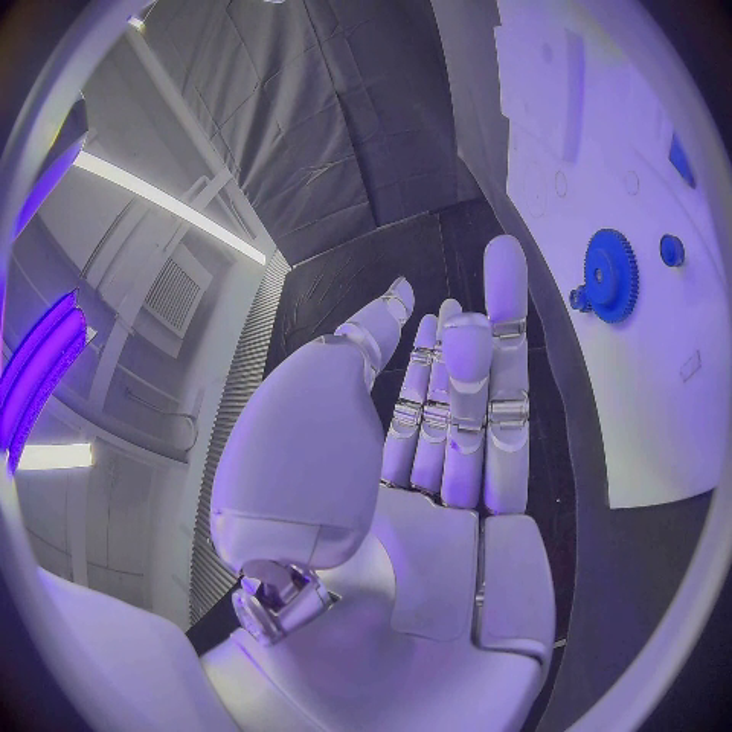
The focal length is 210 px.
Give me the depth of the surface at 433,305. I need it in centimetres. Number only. 81
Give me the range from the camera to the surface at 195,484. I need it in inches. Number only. 42
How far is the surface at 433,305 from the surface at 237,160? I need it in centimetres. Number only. 132
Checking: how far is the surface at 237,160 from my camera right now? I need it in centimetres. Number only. 86
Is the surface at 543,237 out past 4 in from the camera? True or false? true
